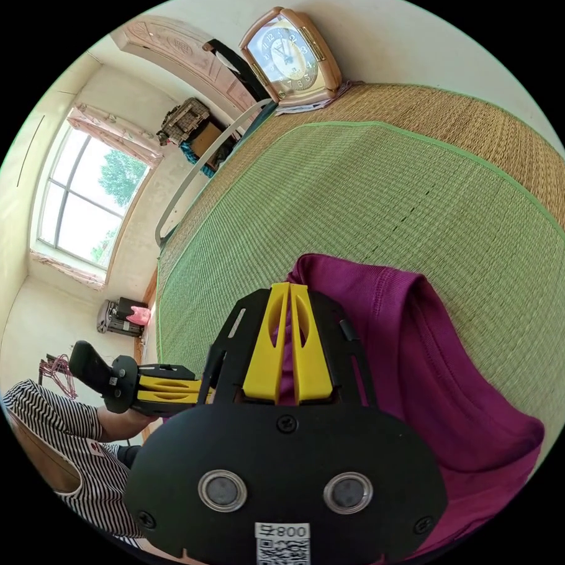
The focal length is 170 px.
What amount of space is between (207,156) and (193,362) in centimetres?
78.2

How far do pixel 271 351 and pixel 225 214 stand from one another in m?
0.402

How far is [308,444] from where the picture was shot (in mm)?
36

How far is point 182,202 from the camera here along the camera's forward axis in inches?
92.33

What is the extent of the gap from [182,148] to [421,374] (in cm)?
242.3

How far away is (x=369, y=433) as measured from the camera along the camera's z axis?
1.47 inches

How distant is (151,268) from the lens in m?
2.745

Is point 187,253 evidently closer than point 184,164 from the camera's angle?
Yes

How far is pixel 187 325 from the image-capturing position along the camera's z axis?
34.4 cm

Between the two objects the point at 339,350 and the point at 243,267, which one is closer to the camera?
the point at 339,350

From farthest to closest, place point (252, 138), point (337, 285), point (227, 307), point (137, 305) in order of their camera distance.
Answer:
point (137, 305)
point (252, 138)
point (227, 307)
point (337, 285)

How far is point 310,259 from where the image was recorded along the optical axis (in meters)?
0.178

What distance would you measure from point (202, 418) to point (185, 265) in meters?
0.494

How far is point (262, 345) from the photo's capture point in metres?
0.075

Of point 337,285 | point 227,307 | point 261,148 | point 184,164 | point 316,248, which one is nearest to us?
point 337,285

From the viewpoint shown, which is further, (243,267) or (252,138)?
(252,138)

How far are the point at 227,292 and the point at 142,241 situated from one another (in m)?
3.177

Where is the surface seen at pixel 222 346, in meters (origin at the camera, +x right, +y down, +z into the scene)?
(-0.028, 0.029, 0.074)

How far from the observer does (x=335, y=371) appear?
0.207 feet

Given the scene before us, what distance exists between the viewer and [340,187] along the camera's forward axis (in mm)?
204

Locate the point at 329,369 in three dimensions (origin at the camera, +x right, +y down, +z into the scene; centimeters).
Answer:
(2.0, 3.6, 6.5)

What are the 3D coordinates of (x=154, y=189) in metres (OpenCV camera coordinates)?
(-1.893, -1.387, 1.968)

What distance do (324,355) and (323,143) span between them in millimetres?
354
